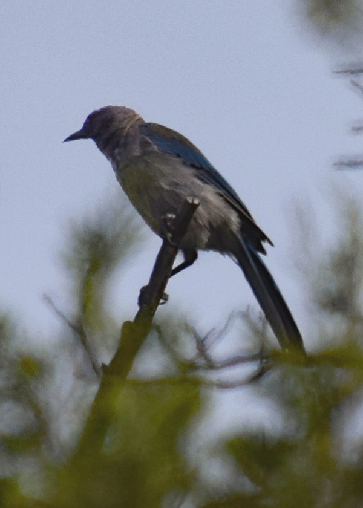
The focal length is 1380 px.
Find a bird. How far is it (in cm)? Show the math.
Location: (176, 180)
Edges: (100, 109), (304, 354)
Size in pixels = sqrt((304 - 100)**2 + (354 - 109)**2) = 319 px
Real size ~ 26.0 cm
Distance from the camera = focal length * real size / size in pixels = 1380 * 26.0 / 319 = 112.5 cm
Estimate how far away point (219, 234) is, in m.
1.13
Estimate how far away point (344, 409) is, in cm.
59.5
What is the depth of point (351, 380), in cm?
59.1
